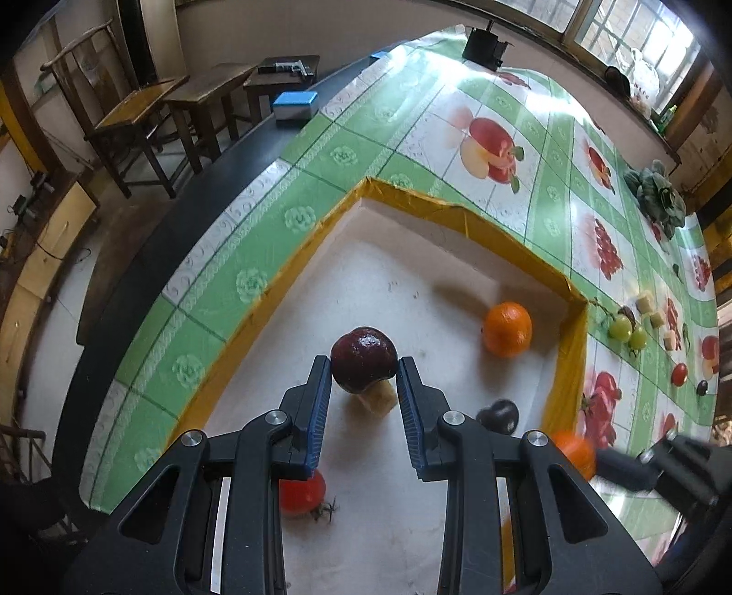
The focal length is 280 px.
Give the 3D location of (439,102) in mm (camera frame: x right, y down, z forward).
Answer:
(80, -203, 232)

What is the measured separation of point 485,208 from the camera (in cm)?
22.7

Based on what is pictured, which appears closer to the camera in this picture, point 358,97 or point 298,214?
point 298,214

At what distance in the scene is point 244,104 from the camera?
3.815 feet

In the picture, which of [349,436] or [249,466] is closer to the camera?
[249,466]

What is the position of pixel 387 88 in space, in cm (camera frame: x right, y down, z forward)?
(2.5, -21.3, 22.7)

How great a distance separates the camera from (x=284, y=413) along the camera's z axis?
0.265ft

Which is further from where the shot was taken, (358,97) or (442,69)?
(442,69)

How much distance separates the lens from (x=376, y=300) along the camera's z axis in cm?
17.9

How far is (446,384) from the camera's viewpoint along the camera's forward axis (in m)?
0.166

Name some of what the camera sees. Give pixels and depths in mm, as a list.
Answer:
- larger orange [508, 329]: 154 mm
- fruit-printed green tablecloth [298, 192]: 195 mm
- red tomato [302, 494]: 111 mm
- yellow-rimmed shallow tray [458, 213]: 167 mm
- glossy dark red plum [364, 359]: 116 mm

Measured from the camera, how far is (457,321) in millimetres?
182

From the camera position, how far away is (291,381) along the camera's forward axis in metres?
0.154

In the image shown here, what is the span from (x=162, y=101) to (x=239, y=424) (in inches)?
51.24

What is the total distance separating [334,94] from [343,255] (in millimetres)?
231

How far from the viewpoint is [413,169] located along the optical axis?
0.217m

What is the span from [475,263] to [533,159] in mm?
182

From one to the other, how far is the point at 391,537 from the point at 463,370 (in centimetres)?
11.8
